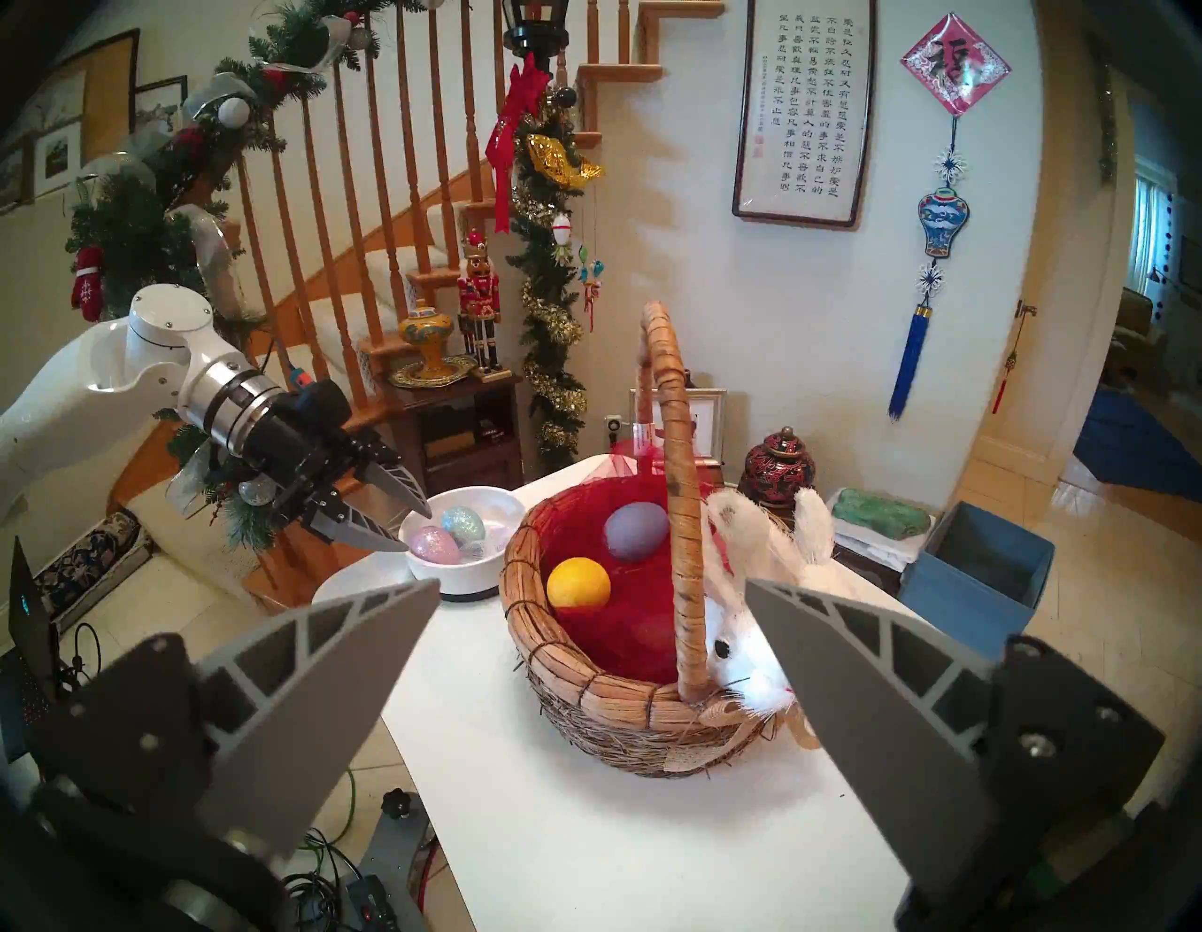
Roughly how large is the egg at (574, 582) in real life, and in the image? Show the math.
Actual span ~ 4.1 cm
Endpoints: (546, 583), (610, 581)
Span in the image = sqrt((610 - 546)**2 + (583 - 581)**2) = 64 px
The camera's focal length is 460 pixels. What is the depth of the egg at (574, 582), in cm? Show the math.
Depth = focal length * actual span / span in the image = 460 * 4.1 / 64 = 29.5 cm
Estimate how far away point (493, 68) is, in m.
1.188
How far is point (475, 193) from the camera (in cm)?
131.7
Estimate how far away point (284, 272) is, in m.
1.118
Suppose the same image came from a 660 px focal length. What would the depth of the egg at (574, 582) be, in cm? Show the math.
Depth = focal length * actual span / span in the image = 660 * 4.1 / 64 = 42.3 cm
